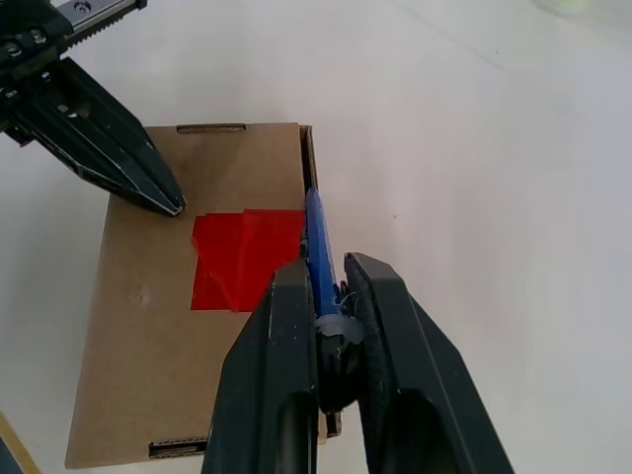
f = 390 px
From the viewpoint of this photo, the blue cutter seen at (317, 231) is 109 mm away.
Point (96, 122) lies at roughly 165 mm from the camera.
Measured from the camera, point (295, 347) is 62 mm away.
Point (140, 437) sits 121 mm from the camera.
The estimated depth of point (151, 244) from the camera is 157 mm.
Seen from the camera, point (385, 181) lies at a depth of 255 mm.
